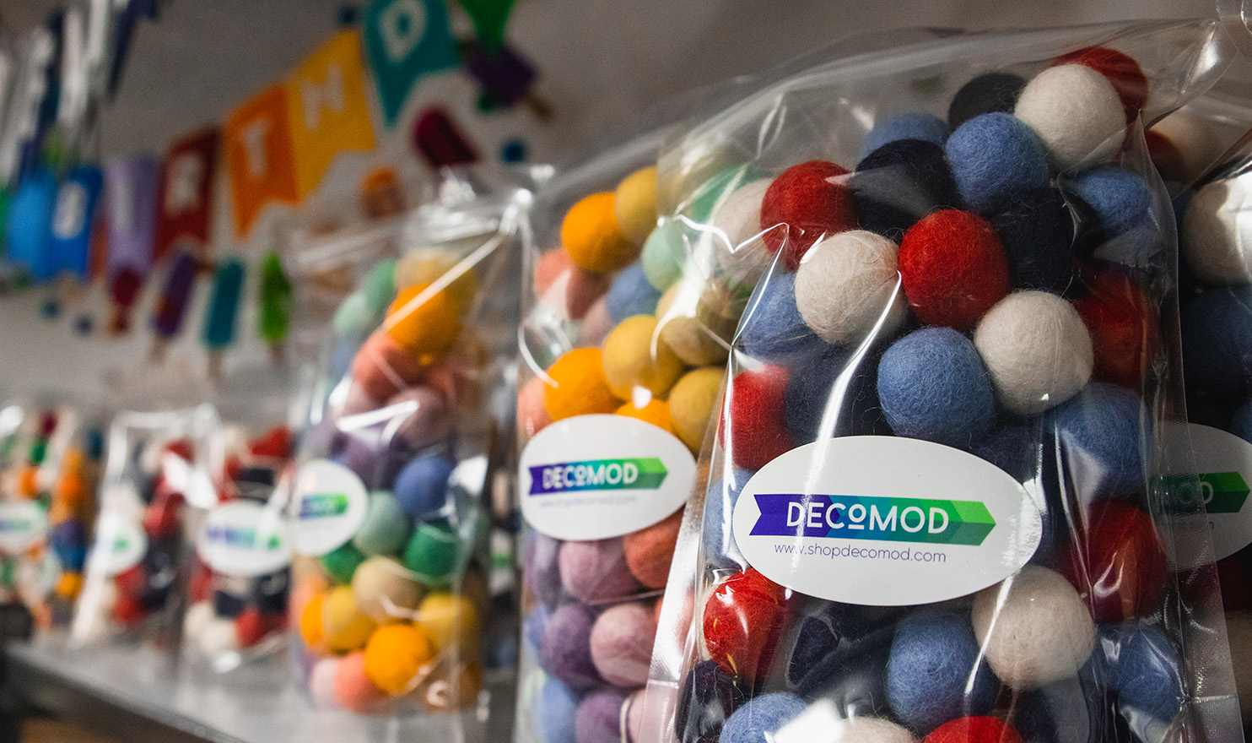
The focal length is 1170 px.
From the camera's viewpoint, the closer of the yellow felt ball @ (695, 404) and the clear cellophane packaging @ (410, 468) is the yellow felt ball.
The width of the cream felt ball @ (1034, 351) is 1.0in.
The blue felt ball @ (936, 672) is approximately 0.9in in width.
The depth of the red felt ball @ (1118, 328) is 10.3in.
